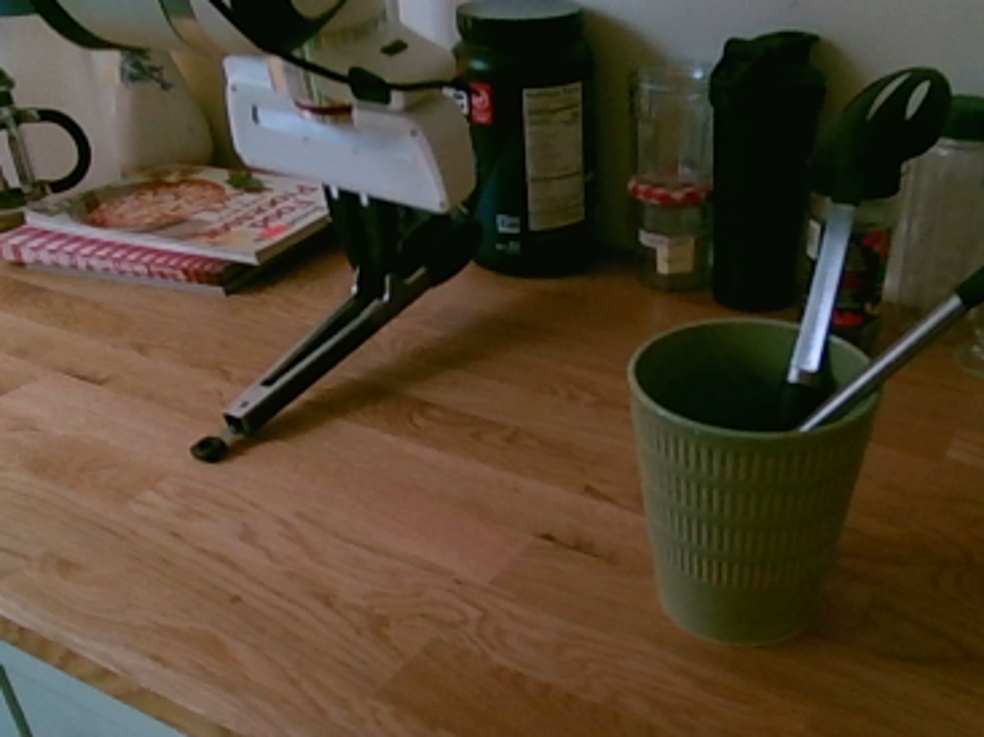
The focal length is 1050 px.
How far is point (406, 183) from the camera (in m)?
0.738
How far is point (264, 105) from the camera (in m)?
0.764
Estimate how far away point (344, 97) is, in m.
0.696
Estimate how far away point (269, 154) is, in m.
0.787
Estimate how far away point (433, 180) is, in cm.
72.2
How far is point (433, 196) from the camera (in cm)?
73.3
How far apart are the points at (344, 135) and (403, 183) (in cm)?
5.5
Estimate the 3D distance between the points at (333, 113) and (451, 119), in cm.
8.2
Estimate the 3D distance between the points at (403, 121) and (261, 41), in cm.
11.8
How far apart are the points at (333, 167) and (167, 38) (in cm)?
16.8
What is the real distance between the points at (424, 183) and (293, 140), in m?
0.117
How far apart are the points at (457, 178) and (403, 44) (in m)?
0.093
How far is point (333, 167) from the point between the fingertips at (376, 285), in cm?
11.1
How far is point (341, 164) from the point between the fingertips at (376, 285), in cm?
11.5
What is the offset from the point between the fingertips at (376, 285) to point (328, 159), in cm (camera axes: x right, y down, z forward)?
-1.5, -7.9, -8.4
